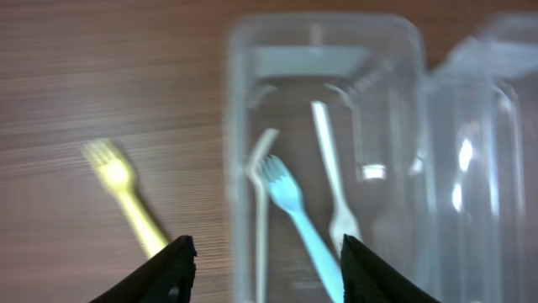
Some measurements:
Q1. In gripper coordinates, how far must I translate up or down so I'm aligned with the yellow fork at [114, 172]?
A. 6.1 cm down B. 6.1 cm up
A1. A

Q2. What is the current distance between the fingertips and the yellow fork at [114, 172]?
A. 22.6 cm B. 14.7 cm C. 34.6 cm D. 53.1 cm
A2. A

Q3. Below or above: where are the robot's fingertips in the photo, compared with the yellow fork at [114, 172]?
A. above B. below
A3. B

